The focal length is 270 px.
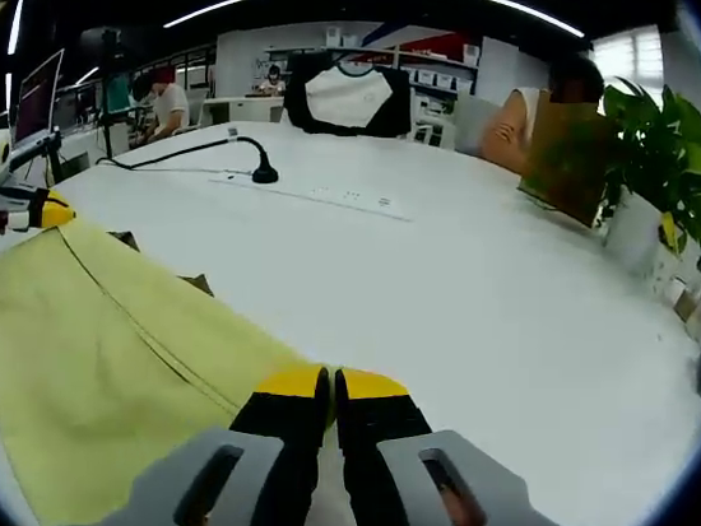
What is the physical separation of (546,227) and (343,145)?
1.546 feet

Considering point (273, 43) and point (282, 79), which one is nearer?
point (282, 79)

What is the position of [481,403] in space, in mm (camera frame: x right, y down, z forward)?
(75, 80, 124)

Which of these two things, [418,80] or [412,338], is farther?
[418,80]

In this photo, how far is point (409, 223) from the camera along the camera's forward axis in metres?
0.292

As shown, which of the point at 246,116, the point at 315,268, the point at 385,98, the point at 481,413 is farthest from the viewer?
the point at 246,116

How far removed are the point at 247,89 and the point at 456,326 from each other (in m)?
6.230

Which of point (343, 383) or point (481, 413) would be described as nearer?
point (343, 383)

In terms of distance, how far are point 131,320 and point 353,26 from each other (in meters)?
5.639

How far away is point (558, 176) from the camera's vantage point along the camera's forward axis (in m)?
0.438

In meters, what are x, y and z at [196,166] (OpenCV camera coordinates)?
(-0.270, -0.169, 0.397)

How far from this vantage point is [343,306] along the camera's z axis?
178mm

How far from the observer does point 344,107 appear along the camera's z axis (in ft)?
2.714

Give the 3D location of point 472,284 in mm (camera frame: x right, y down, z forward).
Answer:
(104, 20, 213)

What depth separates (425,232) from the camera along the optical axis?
0.279 metres

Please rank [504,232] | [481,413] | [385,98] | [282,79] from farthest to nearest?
[282,79], [385,98], [504,232], [481,413]

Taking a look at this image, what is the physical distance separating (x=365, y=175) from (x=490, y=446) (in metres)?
0.398

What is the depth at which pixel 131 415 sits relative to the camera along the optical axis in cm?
8.1

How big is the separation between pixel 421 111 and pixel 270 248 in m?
2.802

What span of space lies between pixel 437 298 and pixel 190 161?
48.6 centimetres

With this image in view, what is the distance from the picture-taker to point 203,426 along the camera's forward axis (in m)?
0.088

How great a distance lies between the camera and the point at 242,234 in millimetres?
235

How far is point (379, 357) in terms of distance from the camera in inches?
5.82
